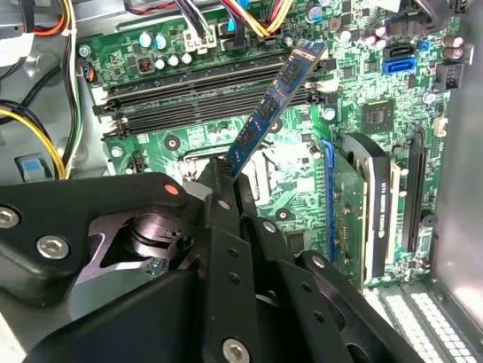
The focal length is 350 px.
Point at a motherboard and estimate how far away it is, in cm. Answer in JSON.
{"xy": [344, 171], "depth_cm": 22.6}
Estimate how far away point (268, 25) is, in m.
0.193
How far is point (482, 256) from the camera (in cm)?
23.7
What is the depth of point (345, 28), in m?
0.220
